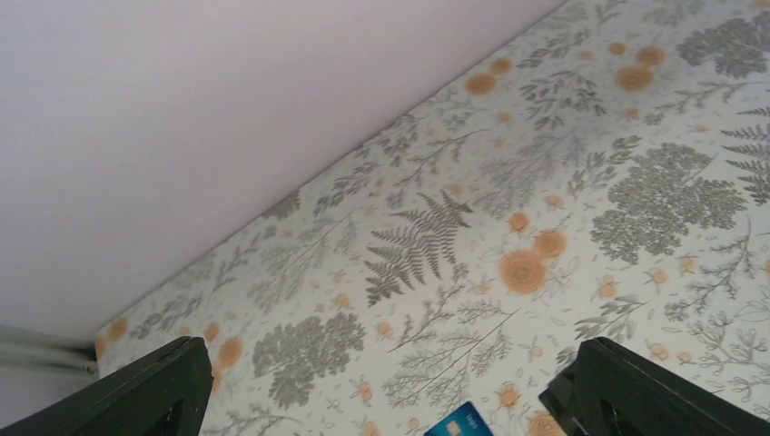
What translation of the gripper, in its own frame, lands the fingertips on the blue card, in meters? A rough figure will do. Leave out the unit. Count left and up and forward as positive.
-0.07, -0.24, 0.17
